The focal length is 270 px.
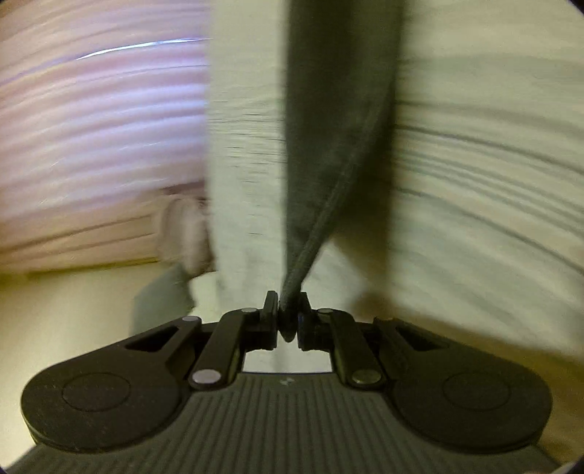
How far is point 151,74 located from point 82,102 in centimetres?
52.0

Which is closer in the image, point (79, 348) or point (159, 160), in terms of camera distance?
point (79, 348)

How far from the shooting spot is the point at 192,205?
1356 millimetres

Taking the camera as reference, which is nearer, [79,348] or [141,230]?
[79,348]

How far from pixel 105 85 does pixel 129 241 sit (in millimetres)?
1119

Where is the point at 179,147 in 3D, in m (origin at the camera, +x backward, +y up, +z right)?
(-1.606, 0.576, -0.699)

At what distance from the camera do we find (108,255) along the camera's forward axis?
67.45 inches

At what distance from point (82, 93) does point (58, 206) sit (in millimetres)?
811

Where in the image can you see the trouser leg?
(339,120)

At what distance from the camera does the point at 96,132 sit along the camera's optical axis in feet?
4.491

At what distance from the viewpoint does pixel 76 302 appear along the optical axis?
1268 millimetres

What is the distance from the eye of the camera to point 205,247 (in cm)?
133.3

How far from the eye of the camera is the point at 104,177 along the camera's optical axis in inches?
59.21

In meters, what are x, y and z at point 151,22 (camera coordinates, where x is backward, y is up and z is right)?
(-1.178, 1.396, -0.884)

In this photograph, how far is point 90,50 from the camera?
110.2 centimetres

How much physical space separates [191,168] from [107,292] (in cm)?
97.3

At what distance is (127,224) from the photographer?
5.526 ft
